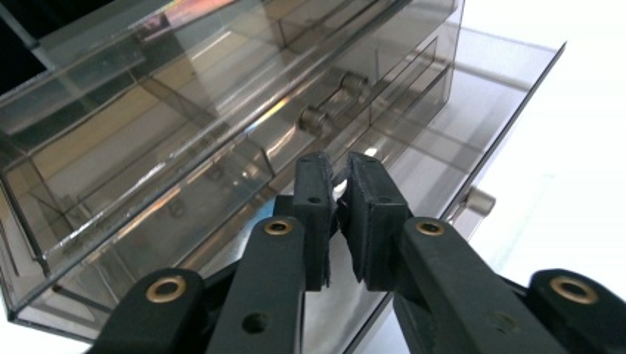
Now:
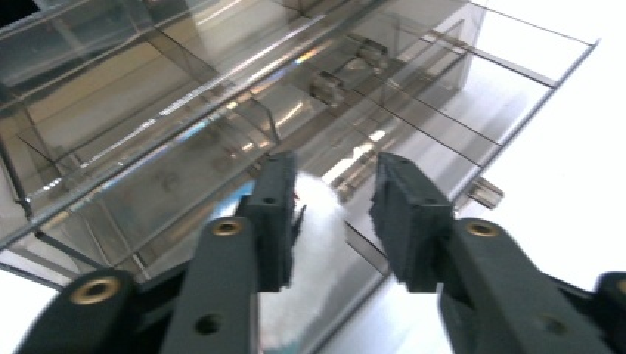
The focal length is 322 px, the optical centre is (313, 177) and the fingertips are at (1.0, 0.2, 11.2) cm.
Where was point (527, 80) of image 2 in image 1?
[507, 87]
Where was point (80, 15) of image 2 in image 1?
[79, 65]
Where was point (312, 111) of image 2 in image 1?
[302, 144]
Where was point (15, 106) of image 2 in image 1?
[23, 161]
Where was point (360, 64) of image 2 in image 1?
[344, 95]
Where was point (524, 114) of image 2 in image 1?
[507, 120]
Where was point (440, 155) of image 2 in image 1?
[432, 168]
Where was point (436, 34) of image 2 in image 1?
[416, 53]
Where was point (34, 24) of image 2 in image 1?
[40, 83]
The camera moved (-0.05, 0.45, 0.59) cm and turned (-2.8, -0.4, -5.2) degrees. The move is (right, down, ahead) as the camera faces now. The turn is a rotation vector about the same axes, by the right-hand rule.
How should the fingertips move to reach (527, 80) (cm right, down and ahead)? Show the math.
In image 1: (507, 87)
Lens distortion: small
With the camera's turn undone = (507, 87) rotated by (2.8, 0.4, 5.2) degrees = (521, 88)
Disparity in y = 88 - 80 = 8 px, too small to triangulate
Depth ≈ 23.0 cm
Right of the camera ≈ 15.5 cm
Down from the camera ≈ -7.0 cm
From the fingertips = (right, down, depth) - fingertips = (15.5, -7.0, 23.0) - (1.0, 0.2, 11.2) = (14.5, -7.2, 11.8) cm
Between the fingers? no
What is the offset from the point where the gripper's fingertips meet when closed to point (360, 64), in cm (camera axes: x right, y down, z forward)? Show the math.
In image 1: (344, 95)
Lens distortion: small, but the point shifts too little to triangulate reliably
Depth ≈ 12.5 cm
Right of the camera = (x - centre x) · depth / focal length = (360 - 313) · 12.5 / 322 = 1.8 cm
Down from the camera = (y - centre y) · depth / focal length = (64 - 177) · 12.5 / 322 = -4.4 cm
From the fingertips = (right, down, depth) - fingertips = (1.8, -4.4, 12.5) - (1.0, 0.2, 11.2) = (0.8, -4.6, 1.3) cm
Between the fingers? no
